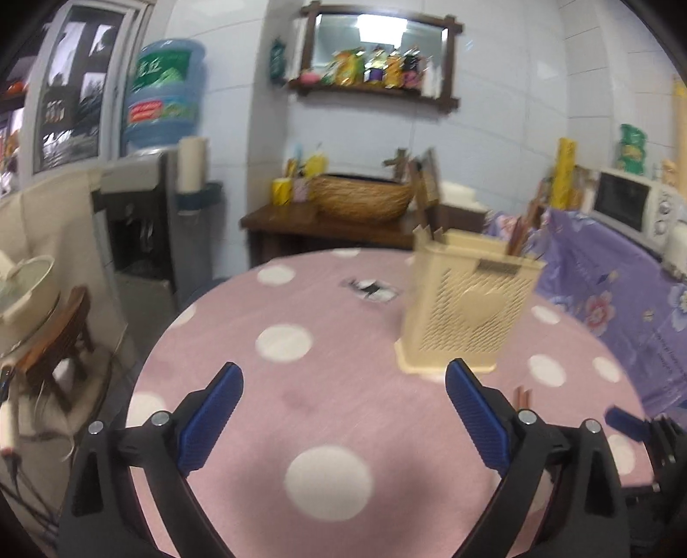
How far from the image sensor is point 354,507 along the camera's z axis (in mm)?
148

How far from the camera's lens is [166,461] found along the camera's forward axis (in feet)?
0.146

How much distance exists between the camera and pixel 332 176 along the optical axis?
1.049m

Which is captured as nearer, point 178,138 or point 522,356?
point 522,356

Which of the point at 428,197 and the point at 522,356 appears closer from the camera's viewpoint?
the point at 428,197

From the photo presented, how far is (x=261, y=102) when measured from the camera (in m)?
0.793

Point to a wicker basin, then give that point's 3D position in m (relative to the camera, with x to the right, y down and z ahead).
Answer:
(361, 197), at (0.057, -0.257, 0.813)

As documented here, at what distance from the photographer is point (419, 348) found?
27.6 centimetres

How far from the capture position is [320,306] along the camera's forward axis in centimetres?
40.7

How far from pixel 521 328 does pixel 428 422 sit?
28.5cm

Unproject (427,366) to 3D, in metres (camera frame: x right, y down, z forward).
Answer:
(0.099, 0.101, 0.288)

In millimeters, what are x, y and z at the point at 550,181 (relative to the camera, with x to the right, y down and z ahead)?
(1047, -508, 982)

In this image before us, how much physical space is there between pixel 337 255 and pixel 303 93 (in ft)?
3.033

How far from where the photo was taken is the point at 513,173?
1074 mm

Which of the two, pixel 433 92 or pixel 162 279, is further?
pixel 433 92

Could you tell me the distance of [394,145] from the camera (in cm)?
110.4

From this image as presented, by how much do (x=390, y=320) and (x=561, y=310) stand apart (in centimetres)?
44.2

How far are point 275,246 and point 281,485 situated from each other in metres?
0.808

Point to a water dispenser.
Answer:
(161,93)

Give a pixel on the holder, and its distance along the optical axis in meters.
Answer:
(467,301), 0.244 meters

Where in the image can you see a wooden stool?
[62,340]
